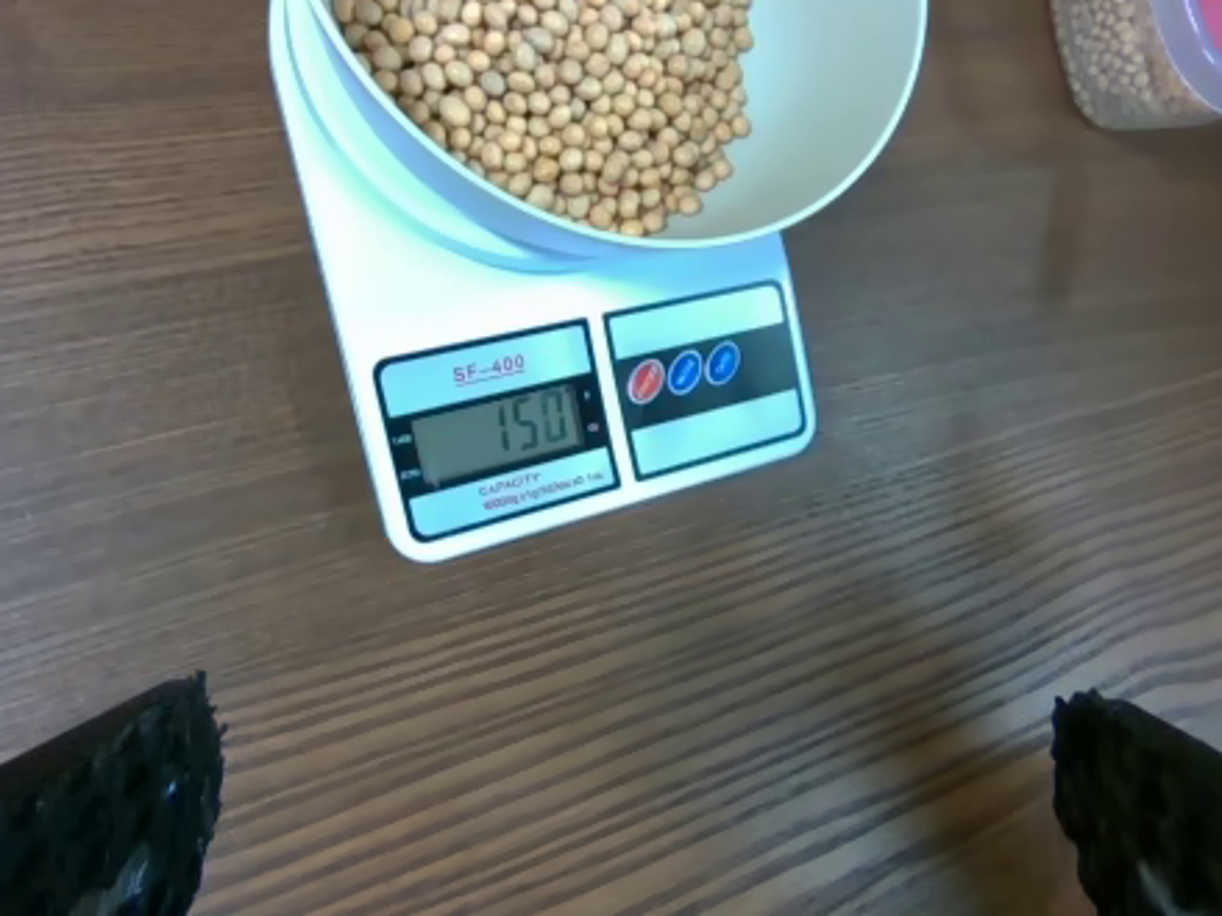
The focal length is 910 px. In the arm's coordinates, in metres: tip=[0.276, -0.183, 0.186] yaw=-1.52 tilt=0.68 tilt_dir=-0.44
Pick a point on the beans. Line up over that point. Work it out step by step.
Beans: pixel (546, 54)
Where the gripper would land: (422, 602)
Error right in the image ≈ 0.019 m
Error up in the image ≈ 0.151 m
Image right, in the arm's axes = (cos(yaw), sin(yaw)) = (cos(-1.52), sin(-1.52)) = (0.051, -0.999)
Image up, in the arm's axes = (-sin(yaw), cos(yaw)) = (0.999, 0.051)
Move = error right × image right + error up × image up = 0.019 × (0.051, -0.999) + 0.151 × (0.999, 0.051) = (0.152, -0.011) m
New position = tip + move = (0.276, -0.183) + (0.152, -0.011) = (0.428, -0.194) m
Length of the move = √(0.152² + (-0.011)²) = 0.152 m
Already lined up (within 0.02 m)? 0.152 ≥ 0.02, so no
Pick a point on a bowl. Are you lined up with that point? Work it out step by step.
Bowl: pixel (869, 84)
Where the gripper would land: (422, 602)
Error right in the image ≈ 0.105 m
Error up in the image ≈ 0.147 m
Image right, in the arm's axes = (cos(yaw), sin(yaw)) = (cos(-1.52), sin(-1.52)) = (0.051, -0.999)
Image up, in the arm's axes = (-sin(yaw), cos(yaw)) = (0.999, 0.051)
Move = error right × image right + error up × image up = 0.105 × (0.051, -0.999) + 0.147 × (0.999, 0.051) = (0.152, -0.097) m
New position = tip + move = (0.276, -0.183) + (0.152, -0.097) = (0.428, -0.280) m
Length of the move = √(0.152² + (-0.097)²) = 0.180 m
Lined up (within 0.02 m)? 0.180 ≥ 0.02, so no
